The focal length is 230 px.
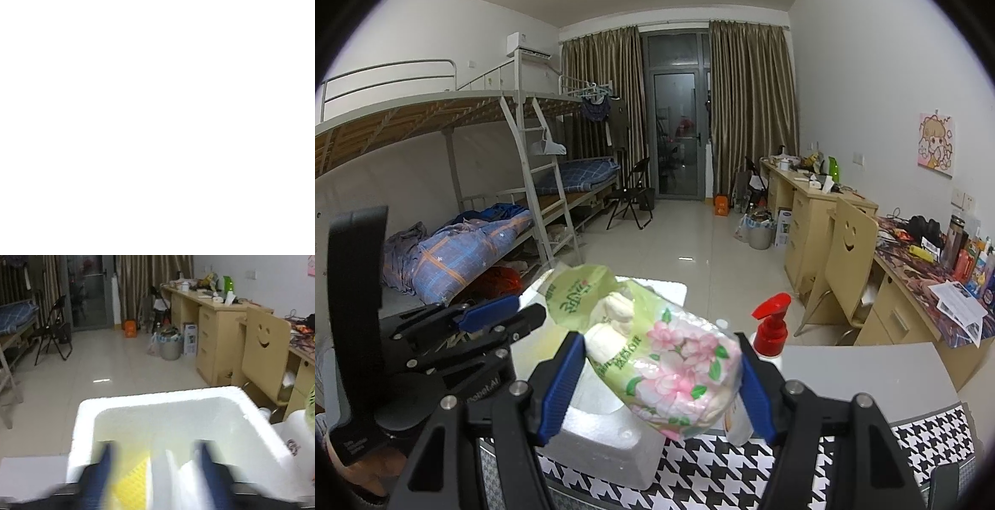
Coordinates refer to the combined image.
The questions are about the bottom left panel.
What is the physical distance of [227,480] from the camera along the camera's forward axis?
8.1cm

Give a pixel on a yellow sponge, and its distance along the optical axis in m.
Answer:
(130, 486), 0.220 m

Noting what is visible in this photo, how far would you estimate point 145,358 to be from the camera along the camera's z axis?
101.81 inches

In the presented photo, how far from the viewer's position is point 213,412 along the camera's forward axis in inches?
9.27

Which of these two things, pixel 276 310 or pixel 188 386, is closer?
pixel 276 310

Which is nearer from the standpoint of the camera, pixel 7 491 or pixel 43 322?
pixel 7 491

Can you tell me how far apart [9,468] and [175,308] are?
8.623 feet

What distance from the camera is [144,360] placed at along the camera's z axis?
2.519m

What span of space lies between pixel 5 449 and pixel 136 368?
1.494 meters

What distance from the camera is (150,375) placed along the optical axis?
2212mm

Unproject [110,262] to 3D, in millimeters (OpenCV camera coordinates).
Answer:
(-744, -1941, 3195)

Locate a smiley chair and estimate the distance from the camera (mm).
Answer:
[263, 349], 1075 mm

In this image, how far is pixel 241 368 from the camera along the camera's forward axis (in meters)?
1.405

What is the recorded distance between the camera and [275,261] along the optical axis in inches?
59.69

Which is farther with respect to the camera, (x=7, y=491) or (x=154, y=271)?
(x=154, y=271)

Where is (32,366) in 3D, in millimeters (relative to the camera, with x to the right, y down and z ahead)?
(-1534, -205, 2463)

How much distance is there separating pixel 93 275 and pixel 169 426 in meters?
3.659

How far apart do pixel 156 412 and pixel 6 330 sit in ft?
9.002

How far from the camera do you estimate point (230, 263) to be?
2.207m

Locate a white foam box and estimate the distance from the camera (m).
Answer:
(179, 411), 0.229 m
